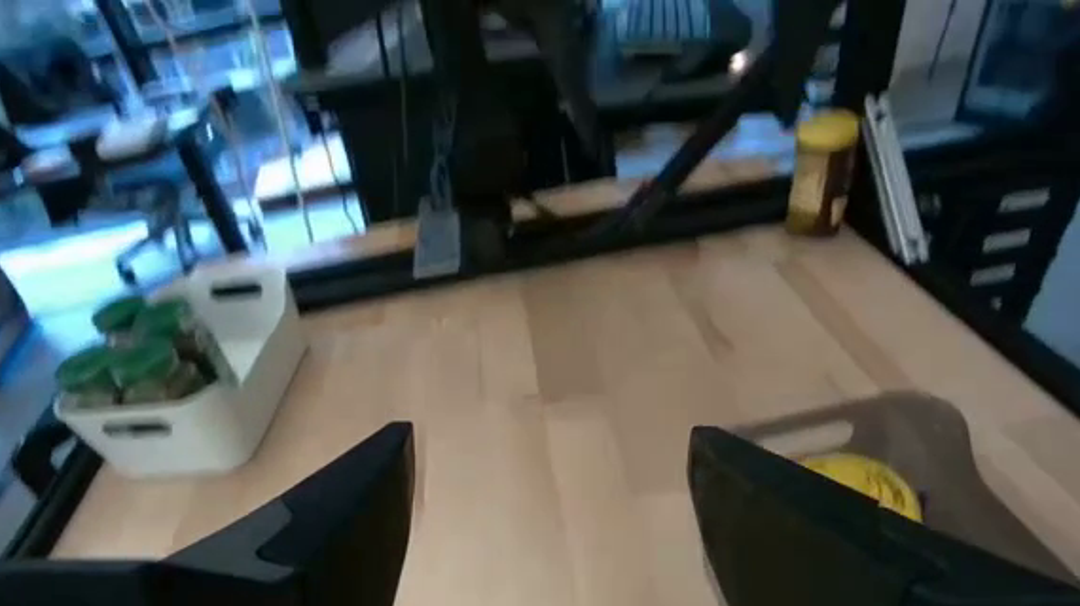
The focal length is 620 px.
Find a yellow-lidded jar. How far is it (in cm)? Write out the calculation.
Position in the image: (827, 133)
Edges: (816, 233), (830, 111)
Apparent size = √((830 − 816)² + (233 − 111)²) = 123 px
Physical size ≈ 11.1 cm
Distance = focal length × physical size / apparent size = 620 × 11.1 / 123 = 56.0 cm
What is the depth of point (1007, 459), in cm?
37.1
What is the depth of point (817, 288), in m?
0.54
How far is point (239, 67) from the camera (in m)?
3.10
